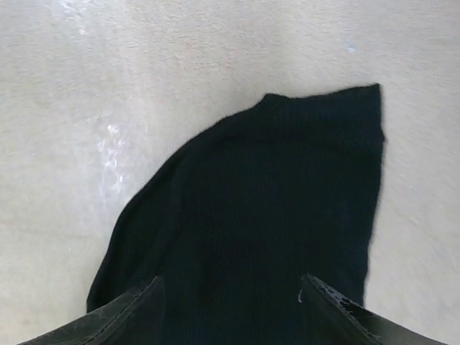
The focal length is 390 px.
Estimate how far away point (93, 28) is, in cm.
16.5
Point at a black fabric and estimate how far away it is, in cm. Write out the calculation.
Location: (251, 214)
Edge pixels: (111, 240), (368, 240)
Size in the image = 368 - 111 = 257 px
Physical size ≈ 12.5 cm
Depth = focal length · physical size / size in the image = 390 · 12.5 / 257 = 19.0 cm
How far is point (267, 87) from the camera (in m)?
0.17
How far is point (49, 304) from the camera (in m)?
0.20
